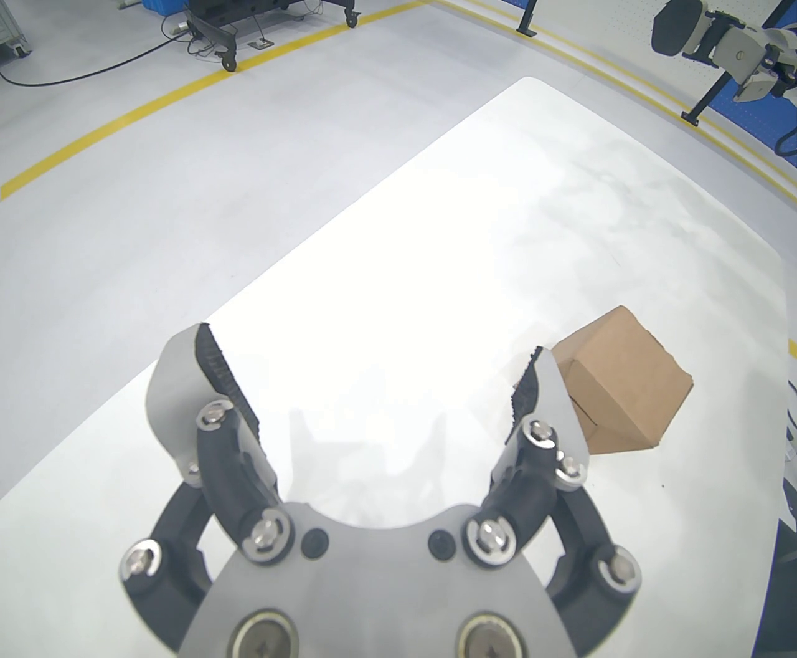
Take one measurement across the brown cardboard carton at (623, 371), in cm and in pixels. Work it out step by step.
Real span ≈ 10.0 cm
Edges: (603, 316), (652, 446)
Span in the image = √((652 - 603)² + (446 - 316)²) = 139 px
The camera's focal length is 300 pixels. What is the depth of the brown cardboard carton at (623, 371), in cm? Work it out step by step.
Depth = focal length · real span / span in the image = 300 · 10.0 / 139 = 21.6 cm
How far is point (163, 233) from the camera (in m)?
1.026
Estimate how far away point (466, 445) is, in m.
0.252
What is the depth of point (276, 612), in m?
0.050
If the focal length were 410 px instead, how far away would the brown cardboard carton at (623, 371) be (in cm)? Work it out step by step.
Depth = focal length · real span / span in the image = 410 · 10.0 / 139 = 29.5 cm
